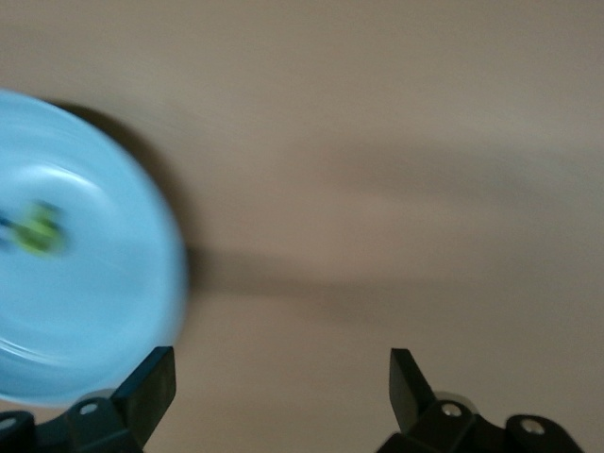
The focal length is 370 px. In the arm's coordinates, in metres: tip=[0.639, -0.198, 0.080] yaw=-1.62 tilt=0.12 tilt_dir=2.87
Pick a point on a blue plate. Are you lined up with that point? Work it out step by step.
Blue plate: at (94, 311)
Going straight down, the gripper lands at: (292, 298)
Gap right in the image ≈ -0.133 m
Gap up in the image ≈ -0.007 m
Image right, in the arm's axes = (cos(yaw), sin(yaw)) = (cos(-1.62), sin(-1.62)) = (-0.049, -0.999)
Image up, in the arm's axes = (-sin(yaw), cos(yaw)) = (0.999, -0.049)
Move = gap right × image right + gap up × image up = -0.133 × (-0.049, -0.999) + (-0.007) × (0.999, -0.049) = (0.000, 0.133) m
Goal = tip + move = (0.639, -0.198) + (0.000, 0.133) = (0.639, -0.065) m
Distance to move = √(0.000² + 0.133²) = 0.133 m
Lined up (within 0.02 m)? 0.133 ≥ 0.02, so no
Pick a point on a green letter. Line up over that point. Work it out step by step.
Green letter: at (37, 230)
Going straight down, the gripper lands at: (292, 298)
Gap right in the image ≈ -0.161 m
Gap up in the image ≈ 0.050 m
Image right, in the arm's axes = (cos(yaw), sin(yaw)) = (cos(-1.62), sin(-1.62)) = (-0.049, -0.999)
Image up, in the arm's axes = (-sin(yaw), cos(yaw)) = (0.999, -0.049)
Move = gap right × image right + gap up × image up = -0.161 × (-0.049, -0.999) + 0.050 × (0.999, -0.049) = (0.058, 0.158) m
Goal = tip + move = (0.639, -0.198) + (0.058, 0.158) = (0.697, -0.040) m
Distance to move = √(0.058² + 0.158²) = 0.168 m
Lined up before moving (within 0.02 m)? 0.168 ≥ 0.02, so no
